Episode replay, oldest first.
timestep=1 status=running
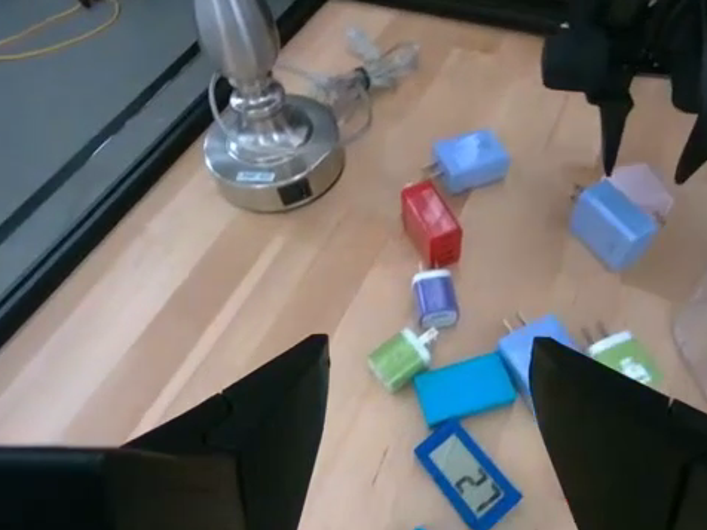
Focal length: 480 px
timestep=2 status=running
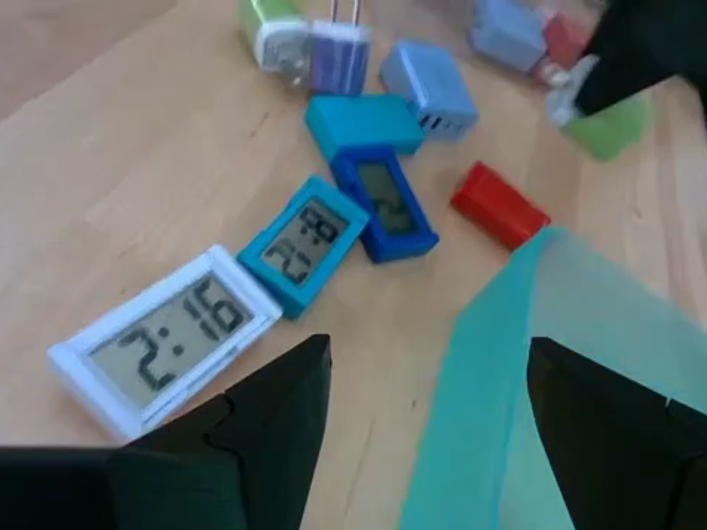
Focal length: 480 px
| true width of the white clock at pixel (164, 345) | 1.4 inches |
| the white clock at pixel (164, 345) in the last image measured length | 2.5 inches |
